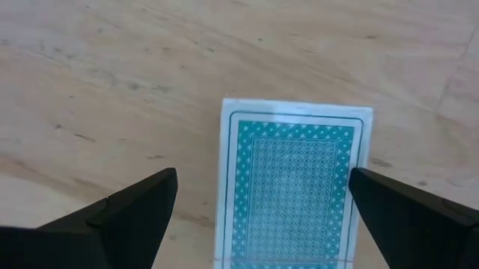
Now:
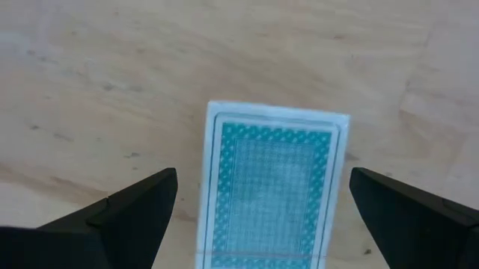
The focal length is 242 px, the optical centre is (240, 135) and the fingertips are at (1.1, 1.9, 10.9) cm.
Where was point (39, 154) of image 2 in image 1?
[61, 154]
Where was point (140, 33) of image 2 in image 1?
[167, 32]
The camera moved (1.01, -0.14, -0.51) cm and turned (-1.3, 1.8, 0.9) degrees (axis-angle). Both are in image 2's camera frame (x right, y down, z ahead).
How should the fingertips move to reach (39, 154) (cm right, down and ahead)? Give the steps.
Same point in image 1: (61, 154)
Lens distortion: small
Without the rotation = (61, 154) rotated by (1.3, -1.8, -0.9) degrees = (50, 152)
Parallax in x = 50 - 39 = 11 px
Pixels from centre = 50 - 240 = -190 px
Depth = (focal length × move right - pixels from centre × move ahead) / parallax = (242 × 1.01 - (-190) × (-0.51)) / 11 = (244.42 - 96.9) / 11 = 147.52 / 11 = 13.4 cm
Right of the camera ≈ -11.3 cm
Down from the camera ≈ 1.0 cm
From the fingertips = (right, down, depth) - fingertips = (-11.3, 1.0, 13.4) - (1.1, 1.9, 10.9) = (-12.4, -0.9, 2.5) cm
Between the fingers? no
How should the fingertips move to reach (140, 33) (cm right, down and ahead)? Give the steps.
Same point in image 1: (167, 32)
Lens distortion: small
Without the rotation = (167, 32) rotated by (1.3, -1.8, -0.9) degrees = (156, 26)
Parallax in x = 156 - 140 = 16 px
Pixels from centre = 156 - 240 = -84 px
Depth = (focal length × move right - pixels from centre × move ahead) / parallax = (242 × 1.01 - (-84) × (-0.51)) / 16 = (244.42 - 42.84) / 16 = 201.58 / 16 = 12.6 cm
Right of the camera = (x - centre x) × depth / focal length = (140 - 240) × 12.6 / 242 = -5.2 cm
Down from the camera = (y - centre y) × depth / focal length = (33 - 135) × 12.6 / 242 = -5.3 cm
From the fingertips = (right, down, depth) - fingertips = (-5.2, -5.3, 12.6) - (1.1, 1.9, 10.9) = (-6.3, -7.2, 1.7) cm
Between the fingers? no
